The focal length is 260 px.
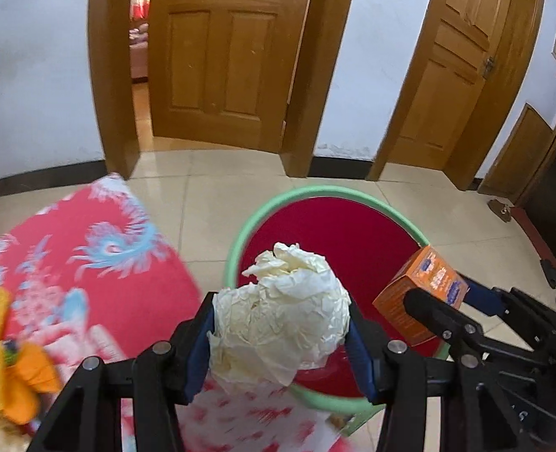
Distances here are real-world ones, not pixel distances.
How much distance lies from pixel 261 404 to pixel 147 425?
0.11 meters

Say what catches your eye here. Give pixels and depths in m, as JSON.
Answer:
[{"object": "red floral cloth", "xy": [88, 249], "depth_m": 0.188}, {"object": "bin", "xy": [242, 232], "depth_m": 0.253}, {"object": "orange box", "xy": [427, 271], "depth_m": 0.143}]

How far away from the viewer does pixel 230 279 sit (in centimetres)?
22.4

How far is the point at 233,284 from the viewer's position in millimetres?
222

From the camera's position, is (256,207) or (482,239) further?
(482,239)

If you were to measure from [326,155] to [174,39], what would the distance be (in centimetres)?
100.0

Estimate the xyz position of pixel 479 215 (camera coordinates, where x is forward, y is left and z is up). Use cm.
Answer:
(137.9, -140.5, 8.2)

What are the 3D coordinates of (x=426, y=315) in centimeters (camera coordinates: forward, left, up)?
(12.2, -8.5, -5.1)

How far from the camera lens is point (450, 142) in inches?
58.94

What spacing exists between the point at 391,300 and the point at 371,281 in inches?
8.74

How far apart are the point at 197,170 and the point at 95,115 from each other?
22.77 inches

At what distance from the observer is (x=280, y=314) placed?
0.09 m

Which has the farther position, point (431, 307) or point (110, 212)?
point (110, 212)

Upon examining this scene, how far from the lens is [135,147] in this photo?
1.13 metres

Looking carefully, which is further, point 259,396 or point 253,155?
point 253,155

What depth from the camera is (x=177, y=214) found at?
98.7cm

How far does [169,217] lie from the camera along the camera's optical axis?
3.187 feet

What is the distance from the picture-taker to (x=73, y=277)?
166 mm
